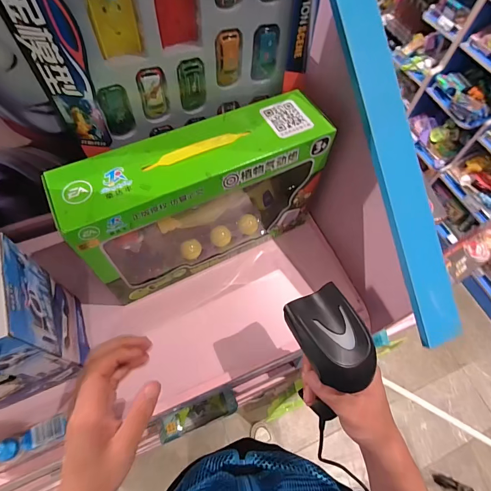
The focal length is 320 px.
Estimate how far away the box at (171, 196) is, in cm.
44.4
